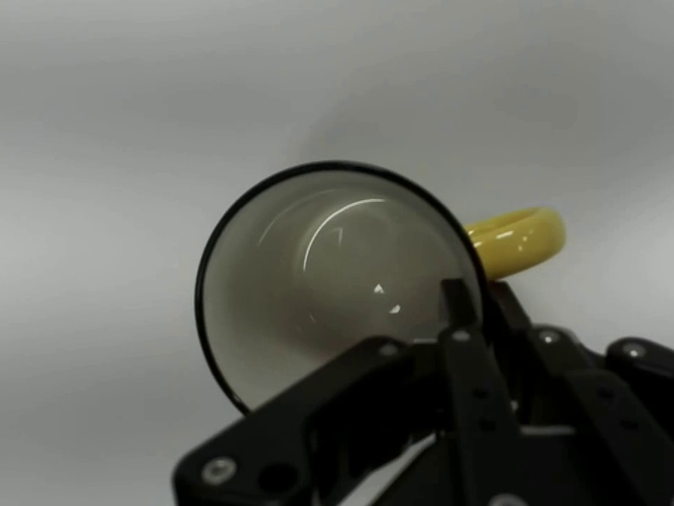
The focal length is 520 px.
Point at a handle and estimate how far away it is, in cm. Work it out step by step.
Pixel: (521, 240)
Opposite edges: (478, 254), (563, 224)
Apparent span = √((563 - 478)² + (254 - 224)²) = 90 px
Real span ≈ 3.3 cm
Depth = focal length × real span / apparent span = 520 × 3.3 / 90 = 19.1 cm
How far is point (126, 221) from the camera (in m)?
0.243
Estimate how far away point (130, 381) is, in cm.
25.7
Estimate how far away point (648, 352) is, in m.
0.119
